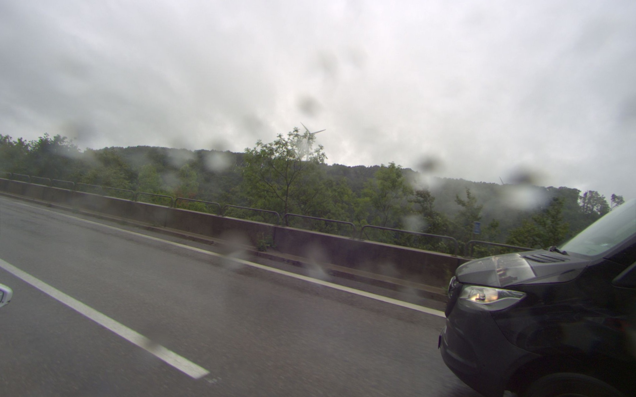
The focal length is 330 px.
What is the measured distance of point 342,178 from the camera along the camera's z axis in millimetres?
16427

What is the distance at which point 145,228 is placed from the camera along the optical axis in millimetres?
11569

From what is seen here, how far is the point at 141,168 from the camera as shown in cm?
3258

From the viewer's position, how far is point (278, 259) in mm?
8527

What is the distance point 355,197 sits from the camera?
18.7m

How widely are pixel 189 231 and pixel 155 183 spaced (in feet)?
57.9

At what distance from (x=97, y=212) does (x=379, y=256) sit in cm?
1294

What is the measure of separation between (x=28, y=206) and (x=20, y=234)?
28.4 ft

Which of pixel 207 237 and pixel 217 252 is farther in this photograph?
pixel 207 237

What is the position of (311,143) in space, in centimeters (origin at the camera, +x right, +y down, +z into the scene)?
(-40, -317, 1688)

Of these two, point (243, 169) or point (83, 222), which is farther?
point (243, 169)

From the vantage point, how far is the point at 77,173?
104ft

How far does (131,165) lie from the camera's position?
3187cm

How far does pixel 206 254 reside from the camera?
27.4 ft

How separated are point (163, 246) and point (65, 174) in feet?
92.8

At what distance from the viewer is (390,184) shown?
16.2m

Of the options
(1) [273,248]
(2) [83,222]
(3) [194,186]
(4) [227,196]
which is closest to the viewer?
(1) [273,248]

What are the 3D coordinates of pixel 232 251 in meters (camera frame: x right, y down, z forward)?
(-2.44, 1.20, 9.21)

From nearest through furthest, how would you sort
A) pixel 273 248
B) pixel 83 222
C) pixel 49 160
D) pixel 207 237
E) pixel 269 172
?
pixel 273 248, pixel 207 237, pixel 83 222, pixel 269 172, pixel 49 160

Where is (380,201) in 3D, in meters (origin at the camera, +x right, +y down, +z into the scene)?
(3.15, -0.29, 16.91)

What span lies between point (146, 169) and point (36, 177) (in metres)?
13.1

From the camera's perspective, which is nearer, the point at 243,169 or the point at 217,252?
the point at 217,252

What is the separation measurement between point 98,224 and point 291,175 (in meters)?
8.02
